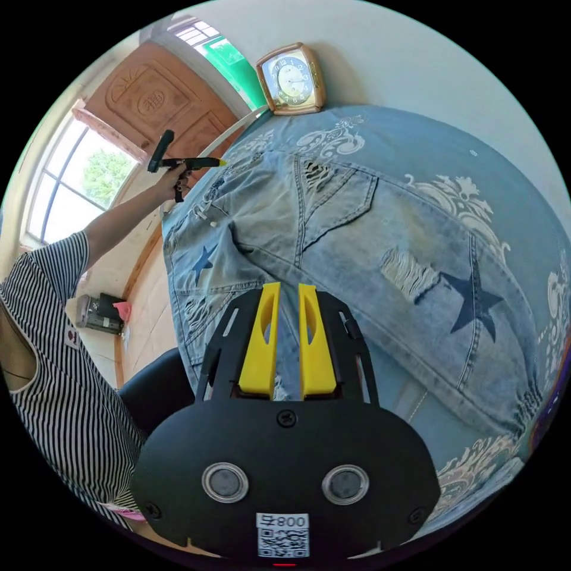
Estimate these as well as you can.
The spot at (182, 213) lies at roughly 640 millimetres from the camera.
Along the camera's viewing axis, the spot at (281, 210) is 342 millimetres out.
As the crow flies, the spot at (281, 210) to the spot at (199, 239) is 284 millimetres.
